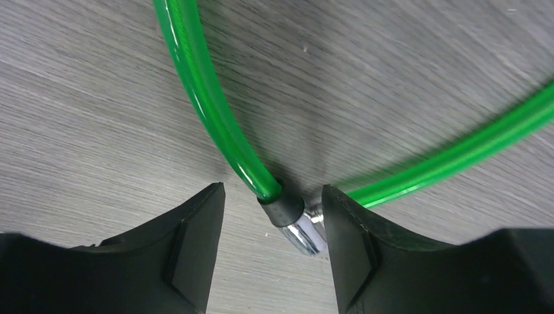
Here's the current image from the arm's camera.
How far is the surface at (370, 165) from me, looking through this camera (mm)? 155 mm.
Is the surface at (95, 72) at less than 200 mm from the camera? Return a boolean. True
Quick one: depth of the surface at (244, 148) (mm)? 123 mm.
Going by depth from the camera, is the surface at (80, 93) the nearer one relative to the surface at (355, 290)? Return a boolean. False
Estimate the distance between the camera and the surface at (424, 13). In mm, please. 103 mm.
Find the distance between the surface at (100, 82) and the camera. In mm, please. 114 mm.
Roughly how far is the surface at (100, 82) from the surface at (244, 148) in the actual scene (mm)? 65 mm.
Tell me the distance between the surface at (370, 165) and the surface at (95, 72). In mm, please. 136 mm.
